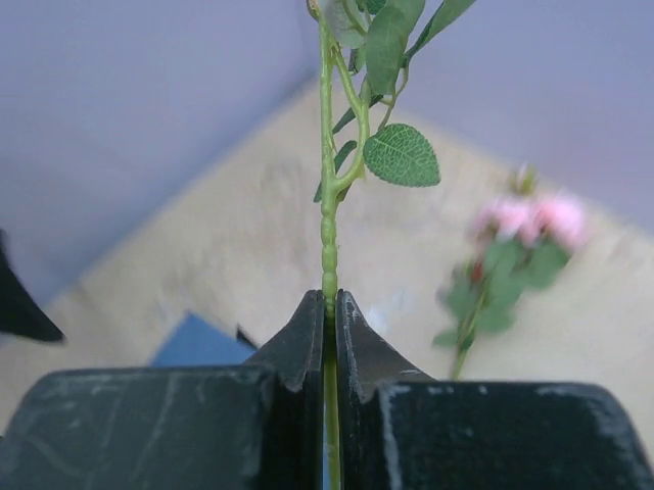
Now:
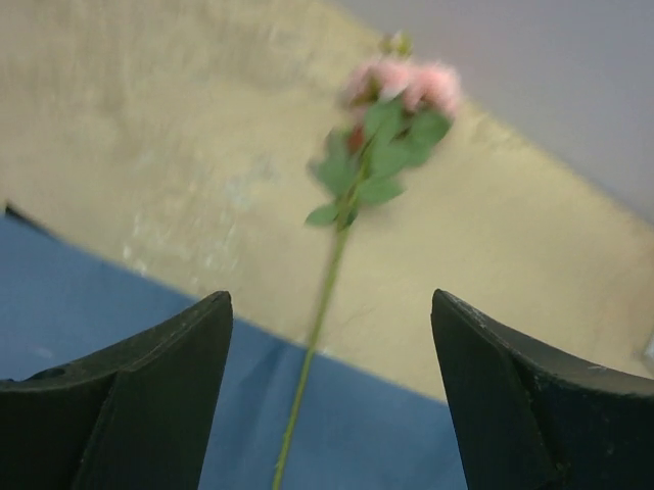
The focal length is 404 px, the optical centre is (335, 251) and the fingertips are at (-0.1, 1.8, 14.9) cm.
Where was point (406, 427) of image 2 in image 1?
out of view
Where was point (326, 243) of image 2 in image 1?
[449, 360]
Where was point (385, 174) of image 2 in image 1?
[504, 303]
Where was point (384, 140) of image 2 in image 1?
[503, 272]
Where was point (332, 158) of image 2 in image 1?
[457, 287]
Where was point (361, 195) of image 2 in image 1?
[478, 324]
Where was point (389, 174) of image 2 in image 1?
[508, 302]
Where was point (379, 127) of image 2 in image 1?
[497, 262]
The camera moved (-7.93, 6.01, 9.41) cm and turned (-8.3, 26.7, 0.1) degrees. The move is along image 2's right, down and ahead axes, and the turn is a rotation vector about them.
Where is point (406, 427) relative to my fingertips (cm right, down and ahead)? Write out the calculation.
In image 1: out of view, so can't triangulate
Estimated depth ≈ 31.5 cm
Right of the camera ≈ 5.6 cm
Down from the camera ≈ 13.9 cm
From the fingertips = (right, down, depth) - fingertips = (5.6, 13.9, 31.5) - (-0.1, 1.8, 14.9) = (5.7, 12.1, 16.6) cm
Between the fingers? no
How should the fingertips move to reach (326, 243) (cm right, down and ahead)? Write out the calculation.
In image 1: (449, 360)
Lens distortion: small
Corrected for the turn = (449, 360) rotated by (8.3, -26.7, -0.1) degrees = (256, 297)
Shift in x = 256 - 326 = -70 px
Pixels from centre = 256 - 335 = -79 px
Depth = (focal length · move right - pixels from centre · move ahead) / shift = (404 · (-7.93) - (-79) · 9.41) / (-70) = (-3203.72 - (-743.39)) / (-70) = -2460.33 / (-70) = 35.1 cm
Right of the camera = (x - centre x) · depth / focal length = (326 - 335) · 35.1 / 404 = -0.8 cm
Down from the camera = (y - centre y) · depth / focal length = (243 - 251) · 35.1 / 404 = -0.7 cm
From the fingertips = (right, down, depth) - fingertips = (-0.8, -0.7, 35.1) - (-0.1, 1.8, 14.9) = (-0.7, -2.5, 20.2) cm
Between the fingers? no
